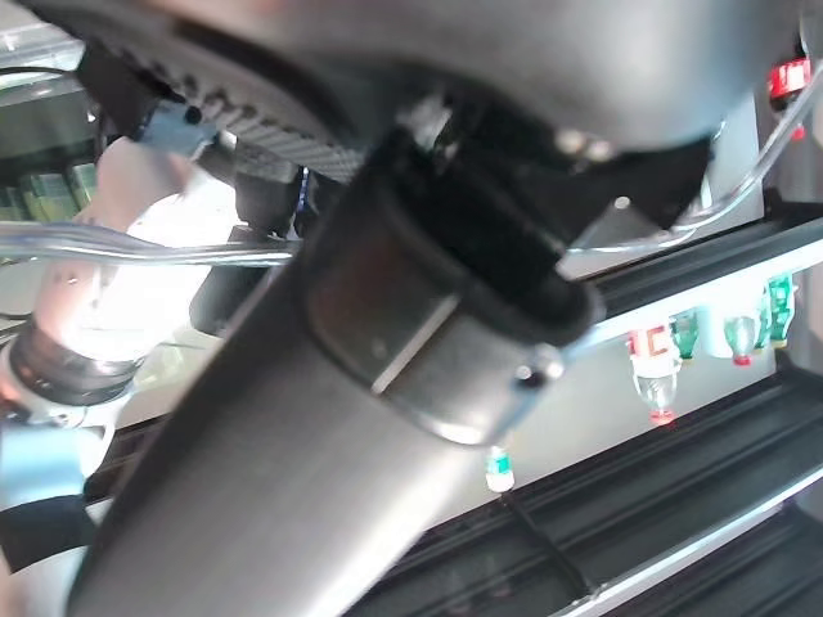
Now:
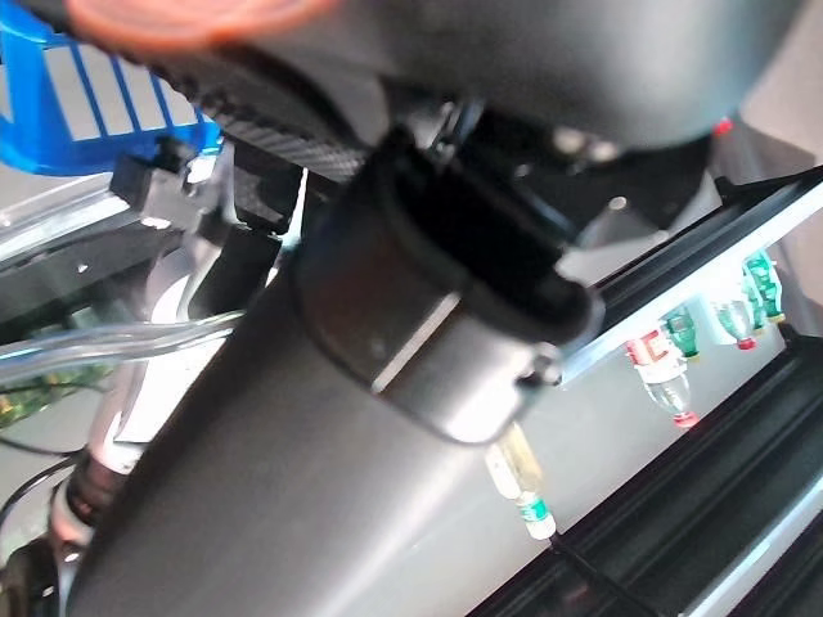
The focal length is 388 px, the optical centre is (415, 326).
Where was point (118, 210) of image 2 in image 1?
hidden
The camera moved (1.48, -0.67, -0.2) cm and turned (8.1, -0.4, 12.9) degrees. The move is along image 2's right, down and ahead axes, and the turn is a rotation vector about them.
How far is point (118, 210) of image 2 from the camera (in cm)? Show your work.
In image 1: hidden, so can't triangulate
Estimated depth ~ 38.9 cm
